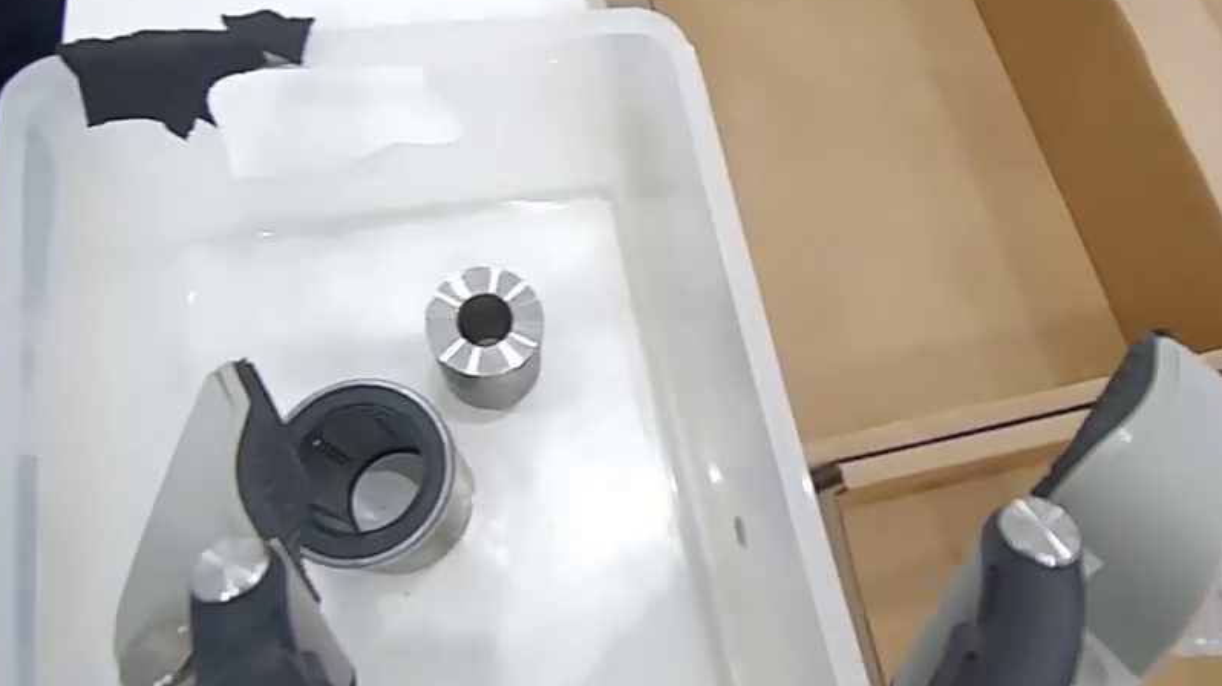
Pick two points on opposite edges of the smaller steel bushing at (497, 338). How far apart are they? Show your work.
Actual size ≈ 3.6 cm
Endpoints: (428, 338), (541, 338)
Size in pixels = 541 - 428 = 113 px
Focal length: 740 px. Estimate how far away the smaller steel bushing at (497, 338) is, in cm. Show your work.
Depth = focal length · actual size / size in pixels = 740 · 3.6 / 113 = 23.6 cm
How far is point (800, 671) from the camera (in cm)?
19.3
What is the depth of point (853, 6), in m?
0.377
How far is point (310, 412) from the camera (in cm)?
20.4
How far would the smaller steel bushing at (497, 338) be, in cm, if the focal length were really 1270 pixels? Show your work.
Depth = focal length · actual size / size in pixels = 1270 · 3.6 / 113 = 40.5 cm
